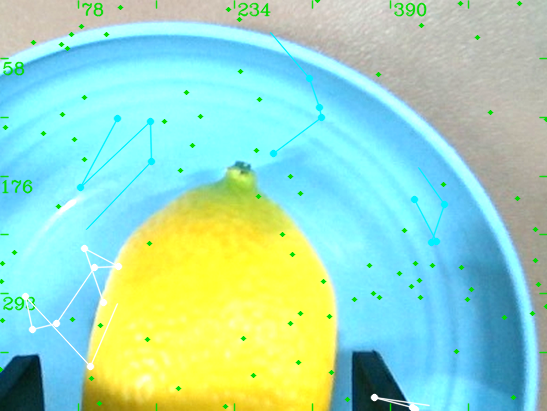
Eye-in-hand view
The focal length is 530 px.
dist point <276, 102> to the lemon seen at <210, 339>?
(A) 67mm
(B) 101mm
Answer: (A)
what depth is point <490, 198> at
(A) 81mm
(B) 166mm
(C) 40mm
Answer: (B)
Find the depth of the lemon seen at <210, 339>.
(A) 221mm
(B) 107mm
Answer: (B)
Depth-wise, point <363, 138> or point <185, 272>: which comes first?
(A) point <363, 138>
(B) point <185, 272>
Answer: (B)
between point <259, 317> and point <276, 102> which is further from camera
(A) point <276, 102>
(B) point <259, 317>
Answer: (A)
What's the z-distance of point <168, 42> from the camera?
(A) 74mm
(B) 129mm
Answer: (B)
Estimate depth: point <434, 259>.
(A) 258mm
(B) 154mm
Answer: (B)
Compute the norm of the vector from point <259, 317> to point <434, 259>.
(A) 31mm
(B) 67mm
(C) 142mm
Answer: (B)
